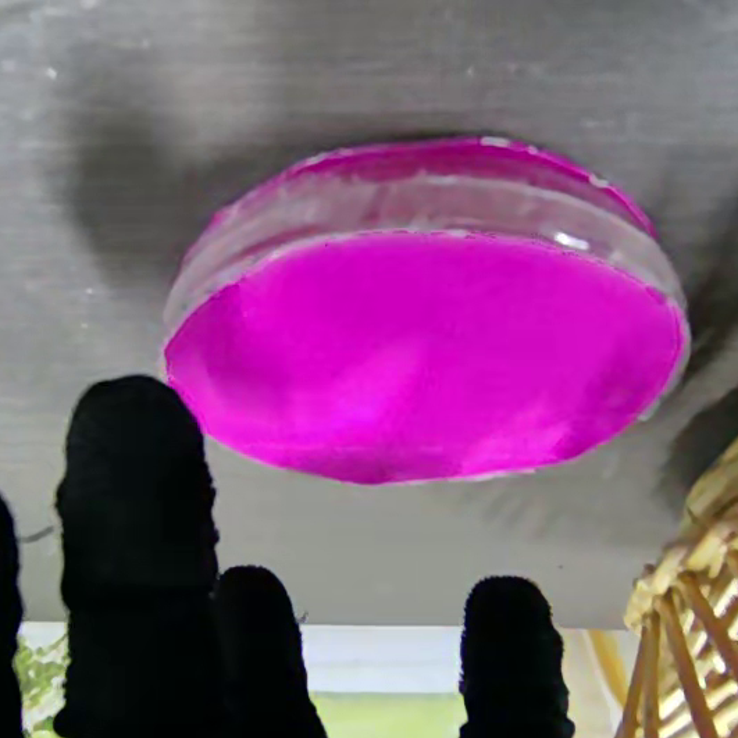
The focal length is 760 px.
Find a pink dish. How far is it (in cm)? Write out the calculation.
Pixel: (430, 316)
Edges: (169, 331), (680, 291)
Apparent size = sqrt((680 - 169)^2 + (331 - 291)^2) = 513 px
Physical size ≈ 7.5 cm
Depth = focal length * physical size / apparent size = 760 * 7.5 / 513 = 11.1 cm
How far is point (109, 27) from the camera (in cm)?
8.7
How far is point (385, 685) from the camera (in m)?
0.426
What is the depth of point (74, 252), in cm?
12.5
